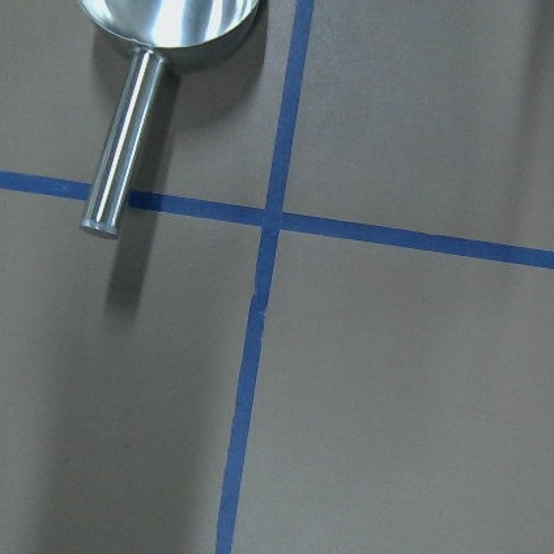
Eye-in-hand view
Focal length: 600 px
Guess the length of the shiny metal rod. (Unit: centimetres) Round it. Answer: 10 cm
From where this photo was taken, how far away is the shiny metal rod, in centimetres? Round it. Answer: 29 cm
